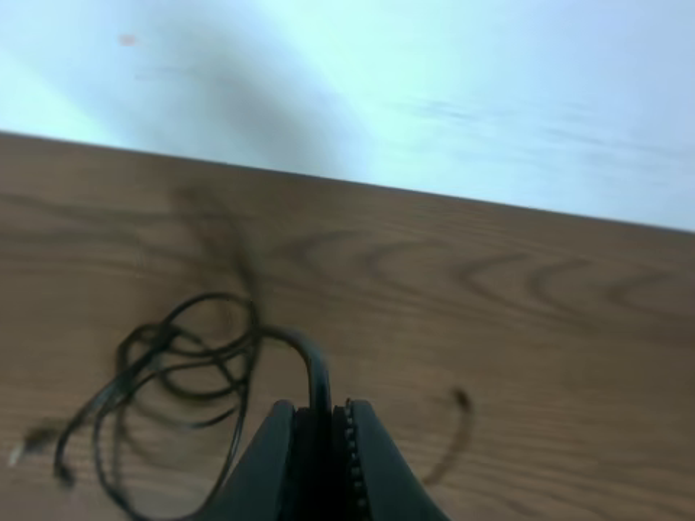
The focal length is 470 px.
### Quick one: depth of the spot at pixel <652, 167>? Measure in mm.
About 526 millimeters.

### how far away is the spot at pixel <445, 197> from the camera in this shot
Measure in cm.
Roughly 59.7 centimeters.

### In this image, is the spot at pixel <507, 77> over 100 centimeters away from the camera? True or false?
False.

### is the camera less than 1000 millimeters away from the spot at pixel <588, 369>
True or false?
True.

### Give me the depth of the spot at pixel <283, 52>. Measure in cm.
Estimated at 39.7 centimeters.

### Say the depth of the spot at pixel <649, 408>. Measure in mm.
547 millimeters, roughly.

